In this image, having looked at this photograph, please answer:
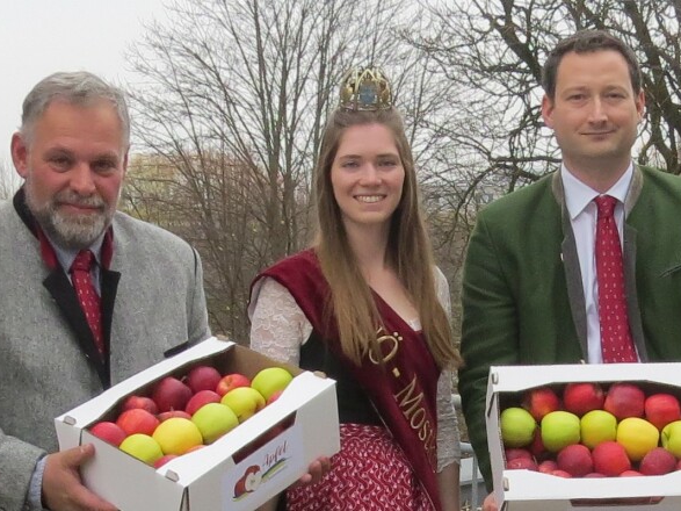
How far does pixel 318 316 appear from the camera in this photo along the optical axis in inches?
118

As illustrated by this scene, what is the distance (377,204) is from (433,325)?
0.39 meters

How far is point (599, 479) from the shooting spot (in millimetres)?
2283

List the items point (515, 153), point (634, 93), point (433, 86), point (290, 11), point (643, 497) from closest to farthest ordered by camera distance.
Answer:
point (643, 497), point (634, 93), point (515, 153), point (433, 86), point (290, 11)

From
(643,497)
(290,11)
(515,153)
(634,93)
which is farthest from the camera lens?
(290,11)

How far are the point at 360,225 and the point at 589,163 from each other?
69cm

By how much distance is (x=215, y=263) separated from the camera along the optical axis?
2073 centimetres

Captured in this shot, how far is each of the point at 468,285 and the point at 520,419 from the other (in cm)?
68

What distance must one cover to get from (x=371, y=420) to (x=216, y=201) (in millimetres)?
18813

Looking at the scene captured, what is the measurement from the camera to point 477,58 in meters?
14.5

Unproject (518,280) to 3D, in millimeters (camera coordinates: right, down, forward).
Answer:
(493, 69, 3035)

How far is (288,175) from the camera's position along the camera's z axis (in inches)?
855

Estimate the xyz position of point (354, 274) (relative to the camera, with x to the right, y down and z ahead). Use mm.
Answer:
(39, 54, 3089)

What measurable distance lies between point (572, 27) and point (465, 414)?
11.7 meters

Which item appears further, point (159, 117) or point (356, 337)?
point (159, 117)

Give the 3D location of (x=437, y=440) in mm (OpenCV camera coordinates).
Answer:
(296, 562, 3310)

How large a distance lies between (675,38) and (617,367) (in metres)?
11.8

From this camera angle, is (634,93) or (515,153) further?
(515,153)

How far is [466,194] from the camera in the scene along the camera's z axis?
49.2 ft

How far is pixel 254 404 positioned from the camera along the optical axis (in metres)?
2.36

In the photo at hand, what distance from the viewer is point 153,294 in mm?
2919

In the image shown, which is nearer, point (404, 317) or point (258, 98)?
point (404, 317)

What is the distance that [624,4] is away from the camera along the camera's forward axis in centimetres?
1334
